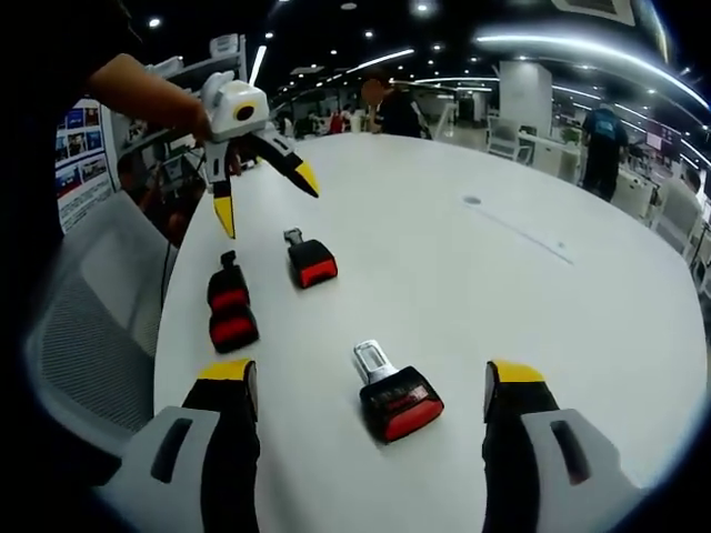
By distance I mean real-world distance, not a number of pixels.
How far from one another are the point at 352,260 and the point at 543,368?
0.877 ft

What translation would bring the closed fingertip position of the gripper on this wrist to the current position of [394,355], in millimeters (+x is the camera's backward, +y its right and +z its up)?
(-73, 26, -22)

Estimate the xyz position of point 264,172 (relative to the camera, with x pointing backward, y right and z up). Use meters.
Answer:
(-0.859, -0.399, 0.372)

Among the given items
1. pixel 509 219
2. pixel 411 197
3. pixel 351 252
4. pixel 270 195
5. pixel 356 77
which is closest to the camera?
pixel 351 252

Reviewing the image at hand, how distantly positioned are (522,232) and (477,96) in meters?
5.36

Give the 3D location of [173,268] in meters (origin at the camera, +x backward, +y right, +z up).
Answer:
(-0.350, -0.366, -0.010)

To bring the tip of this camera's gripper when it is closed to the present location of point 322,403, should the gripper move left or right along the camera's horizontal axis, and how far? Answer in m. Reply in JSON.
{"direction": "left", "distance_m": 0.036}

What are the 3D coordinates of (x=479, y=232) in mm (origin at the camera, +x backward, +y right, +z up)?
(-350, 192, 50)

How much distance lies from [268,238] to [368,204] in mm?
206

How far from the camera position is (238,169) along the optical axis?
295 millimetres

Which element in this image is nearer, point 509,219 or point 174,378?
point 174,378

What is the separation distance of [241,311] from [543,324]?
0.33 meters

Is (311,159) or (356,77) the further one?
(356,77)

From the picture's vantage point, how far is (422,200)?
1.520ft

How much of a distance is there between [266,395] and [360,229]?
0.29m

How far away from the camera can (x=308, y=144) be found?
4.525 feet

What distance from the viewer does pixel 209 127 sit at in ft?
0.68

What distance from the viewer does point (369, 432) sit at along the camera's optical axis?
0.473 feet

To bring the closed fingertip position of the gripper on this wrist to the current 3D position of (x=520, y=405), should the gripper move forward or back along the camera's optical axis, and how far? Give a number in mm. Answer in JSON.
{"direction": "back", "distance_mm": 65}

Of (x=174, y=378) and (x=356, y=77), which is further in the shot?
(x=356, y=77)

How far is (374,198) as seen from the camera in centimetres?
49.1

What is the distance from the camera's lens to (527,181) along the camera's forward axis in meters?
0.57

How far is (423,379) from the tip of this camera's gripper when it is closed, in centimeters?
5.3

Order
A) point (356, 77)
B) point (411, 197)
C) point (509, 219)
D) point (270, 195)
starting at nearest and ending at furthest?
point (509, 219), point (411, 197), point (270, 195), point (356, 77)

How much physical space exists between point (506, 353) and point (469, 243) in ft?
0.61

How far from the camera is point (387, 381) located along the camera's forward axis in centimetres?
15.6

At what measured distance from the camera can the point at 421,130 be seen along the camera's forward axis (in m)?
1.46
